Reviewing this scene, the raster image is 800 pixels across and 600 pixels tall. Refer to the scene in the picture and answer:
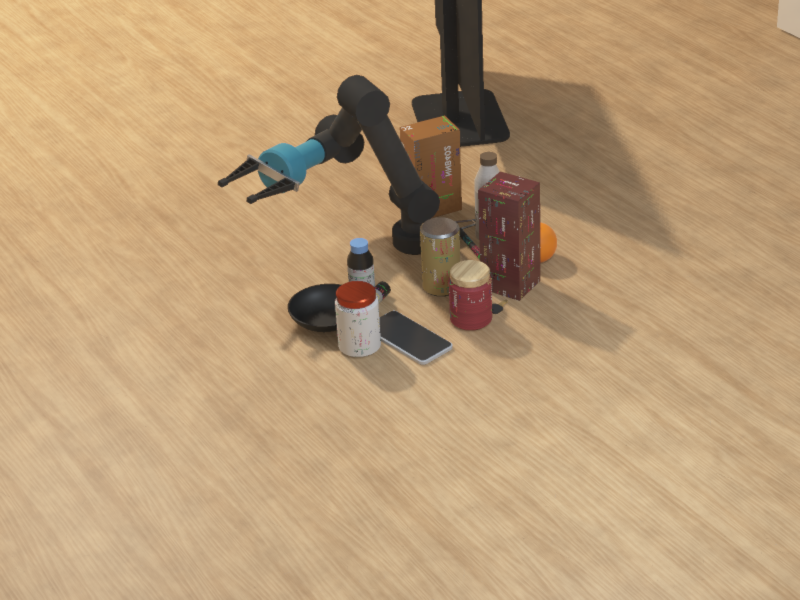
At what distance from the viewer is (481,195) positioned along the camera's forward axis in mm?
2869

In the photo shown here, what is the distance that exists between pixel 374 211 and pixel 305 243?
6.29 inches

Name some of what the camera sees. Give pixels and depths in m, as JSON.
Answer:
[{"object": "monitor", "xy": [465, 73], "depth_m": 3.311}, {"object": "box", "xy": [436, 159], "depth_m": 3.115}]

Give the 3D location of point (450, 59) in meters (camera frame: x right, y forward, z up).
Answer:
(0.098, 3.381, 0.466)

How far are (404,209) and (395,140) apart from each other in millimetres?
138

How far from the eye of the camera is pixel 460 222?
124.39 inches

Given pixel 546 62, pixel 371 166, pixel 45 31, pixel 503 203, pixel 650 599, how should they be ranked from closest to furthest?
1. pixel 650 599
2. pixel 503 203
3. pixel 371 166
4. pixel 546 62
5. pixel 45 31

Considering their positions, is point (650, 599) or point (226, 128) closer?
point (650, 599)

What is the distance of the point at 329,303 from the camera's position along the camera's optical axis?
115.99 inches

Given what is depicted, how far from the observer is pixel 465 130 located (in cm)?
343.1

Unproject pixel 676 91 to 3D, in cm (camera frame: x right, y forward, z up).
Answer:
(56.3, 355.0, 42.4)

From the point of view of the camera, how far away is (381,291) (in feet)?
9.651

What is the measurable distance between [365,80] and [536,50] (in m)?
0.925

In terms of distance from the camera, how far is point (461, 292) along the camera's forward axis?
2.827 meters

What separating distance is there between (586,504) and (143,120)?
1473 mm

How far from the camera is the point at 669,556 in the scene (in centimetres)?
239.7

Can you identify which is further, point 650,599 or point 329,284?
point 329,284

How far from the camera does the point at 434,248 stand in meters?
2.904
